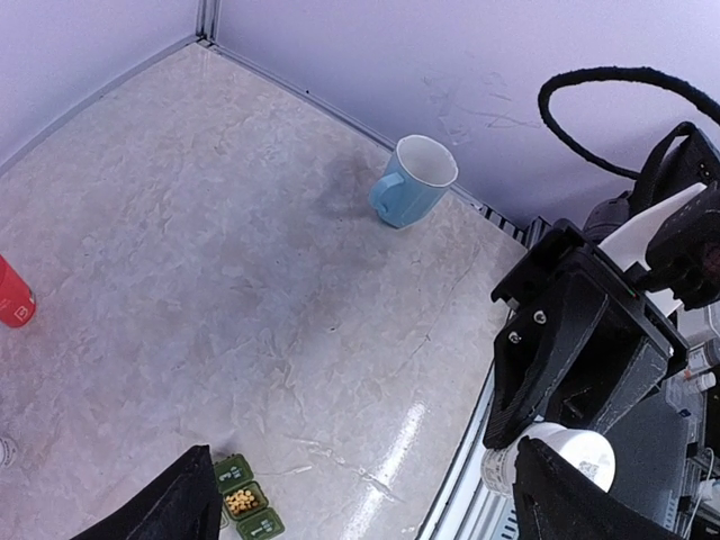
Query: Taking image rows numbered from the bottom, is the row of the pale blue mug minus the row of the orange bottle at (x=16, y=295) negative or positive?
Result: positive
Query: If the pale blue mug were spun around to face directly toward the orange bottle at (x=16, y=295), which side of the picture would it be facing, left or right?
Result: left
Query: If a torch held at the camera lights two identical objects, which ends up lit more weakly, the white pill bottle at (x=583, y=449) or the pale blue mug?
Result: the pale blue mug
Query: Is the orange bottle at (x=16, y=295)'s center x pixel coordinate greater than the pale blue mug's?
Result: no
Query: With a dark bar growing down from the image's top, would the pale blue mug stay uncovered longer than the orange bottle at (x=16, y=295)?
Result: no
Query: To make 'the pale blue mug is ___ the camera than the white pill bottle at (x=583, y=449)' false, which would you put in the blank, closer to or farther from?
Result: closer to
